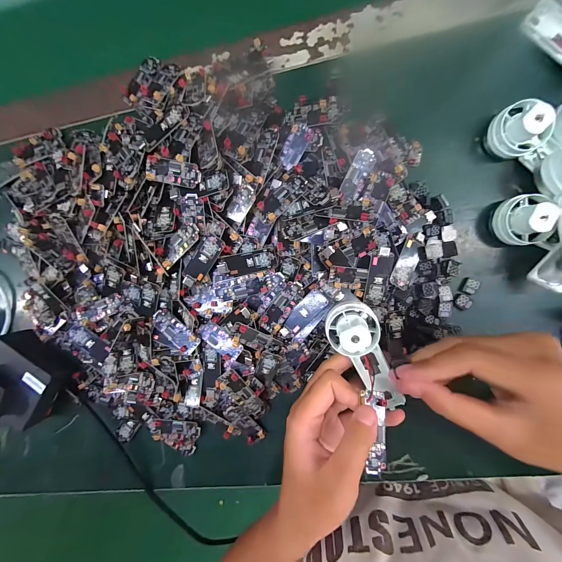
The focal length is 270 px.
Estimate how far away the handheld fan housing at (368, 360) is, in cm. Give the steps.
Opposite edges: (353, 301), (390, 410)
Physical size ≈ 8.9 cm
Size in the image = sqrt((390 - 353)^2 + (410 - 301)^2) = 115 px
Distance from the camera = focal length * physical size / size in the image = 270 * 8.9 / 115 = 20.9 cm
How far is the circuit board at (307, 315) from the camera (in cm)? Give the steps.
Opposite edges: (323, 294), (286, 337)
Physical size ≈ 5.2 cm
Size in the image = sqrt((323 - 286)^2 + (337 - 294)^2) = 57 px
Distance from the camera = focal length * physical size / size in the image = 270 * 5.2 / 57 = 24.6 cm
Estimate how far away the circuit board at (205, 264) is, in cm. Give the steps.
Opposite edges: (217, 237), (186, 286)
Physical size ≈ 5.0 cm
Size in the image = sqrt((217 - 186)^2 + (286 - 237)^2) = 58 px
Distance from the camera = focal length * physical size / size in the image = 270 * 5.0 / 58 = 23.3 cm
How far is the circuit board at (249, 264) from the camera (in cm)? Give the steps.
Opposite edges: (216, 268), (275, 258)
Physical size ≈ 5.2 cm
Size in the image = sqrt((275 - 216)^2 + (268 - 258)^2) = 60 px
Distance from the camera = focal length * physical size / size in the image = 270 * 5.2 / 60 = 23.4 cm
